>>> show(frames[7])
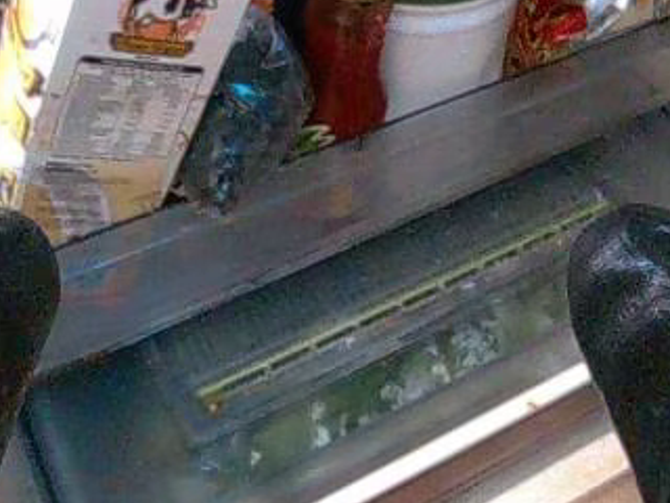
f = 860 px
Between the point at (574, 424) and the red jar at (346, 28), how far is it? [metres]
0.403 m.
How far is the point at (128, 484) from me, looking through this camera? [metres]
0.432 m.
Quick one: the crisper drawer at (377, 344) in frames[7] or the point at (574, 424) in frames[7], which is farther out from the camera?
The point at (574, 424) in frames[7].
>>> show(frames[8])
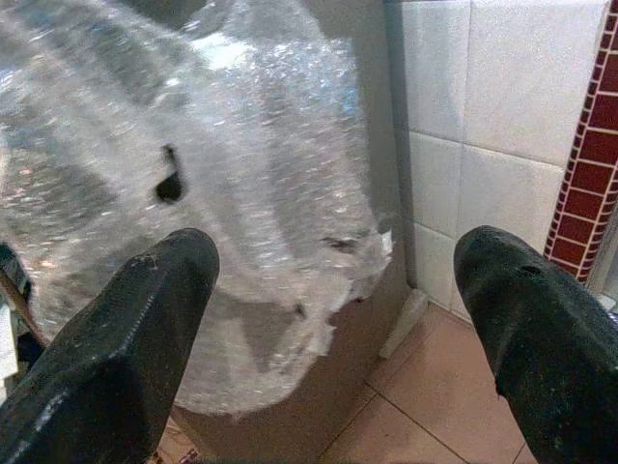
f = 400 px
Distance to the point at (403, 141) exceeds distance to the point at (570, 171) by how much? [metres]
0.228 m.
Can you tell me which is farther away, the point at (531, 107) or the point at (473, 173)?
The point at (473, 173).
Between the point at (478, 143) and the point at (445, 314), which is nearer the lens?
The point at (478, 143).
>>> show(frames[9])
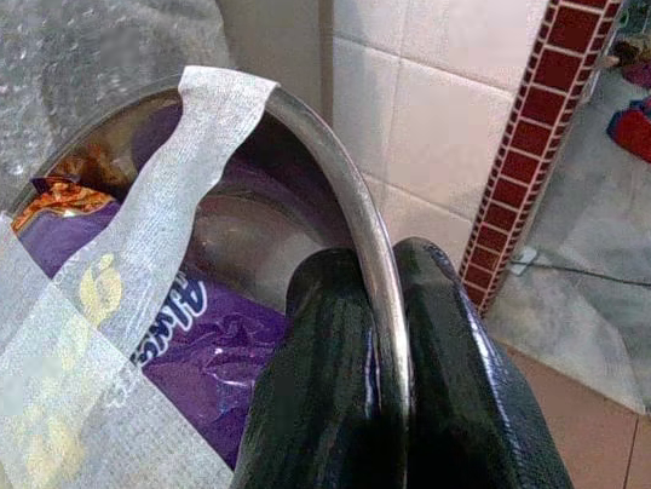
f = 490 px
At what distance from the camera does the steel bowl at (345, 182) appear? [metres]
0.086 m.
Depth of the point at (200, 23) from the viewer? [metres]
0.381 m.
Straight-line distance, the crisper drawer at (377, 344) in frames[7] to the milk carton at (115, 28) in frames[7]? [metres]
0.251 m.
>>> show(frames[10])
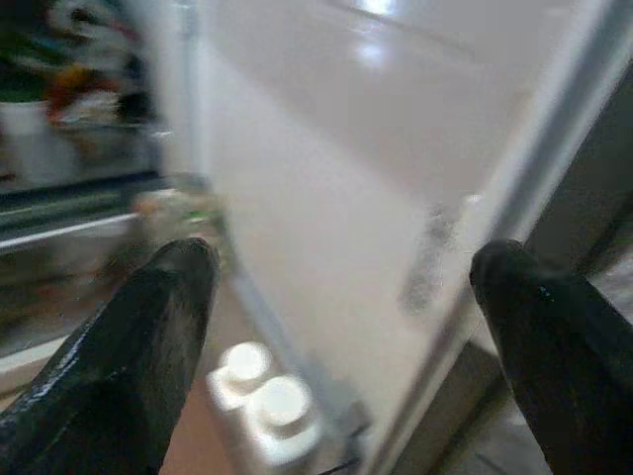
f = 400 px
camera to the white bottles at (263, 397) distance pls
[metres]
0.288 m.
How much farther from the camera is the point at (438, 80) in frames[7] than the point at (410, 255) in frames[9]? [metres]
0.348 m.
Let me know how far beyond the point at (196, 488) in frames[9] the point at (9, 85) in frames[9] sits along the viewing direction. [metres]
0.165 m.
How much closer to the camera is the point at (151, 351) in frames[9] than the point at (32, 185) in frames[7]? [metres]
0.237 m.
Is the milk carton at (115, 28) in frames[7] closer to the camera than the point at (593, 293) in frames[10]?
No.
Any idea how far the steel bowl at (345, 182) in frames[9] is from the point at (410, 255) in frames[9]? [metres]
0.017 m.
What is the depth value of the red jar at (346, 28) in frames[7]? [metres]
0.375 m.
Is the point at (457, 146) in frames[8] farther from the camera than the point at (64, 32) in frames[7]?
Yes.
